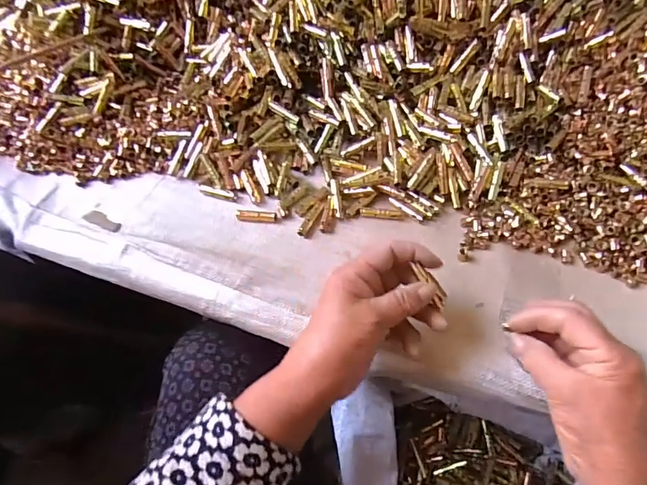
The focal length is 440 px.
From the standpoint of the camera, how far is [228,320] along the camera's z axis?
0.408 meters

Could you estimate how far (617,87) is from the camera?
383 millimetres

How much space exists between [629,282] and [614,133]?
139 millimetres

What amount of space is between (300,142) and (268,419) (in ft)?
0.931

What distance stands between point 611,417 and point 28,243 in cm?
52.4

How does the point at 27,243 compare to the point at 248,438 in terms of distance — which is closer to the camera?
the point at 248,438

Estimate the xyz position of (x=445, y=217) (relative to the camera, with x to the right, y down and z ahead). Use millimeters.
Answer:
(117, -24, 413)

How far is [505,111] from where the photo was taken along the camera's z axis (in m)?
0.416

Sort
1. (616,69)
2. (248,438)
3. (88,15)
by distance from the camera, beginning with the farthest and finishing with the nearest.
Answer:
(88,15), (616,69), (248,438)

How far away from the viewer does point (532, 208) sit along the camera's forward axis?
0.389 m

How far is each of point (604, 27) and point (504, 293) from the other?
28.1 centimetres

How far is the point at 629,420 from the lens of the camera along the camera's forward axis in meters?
0.233

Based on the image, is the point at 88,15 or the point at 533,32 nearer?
the point at 533,32

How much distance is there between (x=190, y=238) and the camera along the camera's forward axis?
1.445ft

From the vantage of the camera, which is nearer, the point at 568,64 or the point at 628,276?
the point at 628,276

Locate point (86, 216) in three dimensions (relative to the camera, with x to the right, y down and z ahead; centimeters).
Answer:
(-23.0, -2.6, 47.8)

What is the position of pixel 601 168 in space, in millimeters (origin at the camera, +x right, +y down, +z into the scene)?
(253, -68, 374)

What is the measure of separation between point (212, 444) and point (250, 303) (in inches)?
5.40

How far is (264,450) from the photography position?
11.10 inches

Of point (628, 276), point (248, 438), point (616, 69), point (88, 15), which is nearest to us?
point (248, 438)

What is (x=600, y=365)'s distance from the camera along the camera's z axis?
0.247 meters

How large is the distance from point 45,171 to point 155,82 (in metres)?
0.150

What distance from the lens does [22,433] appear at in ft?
2.231
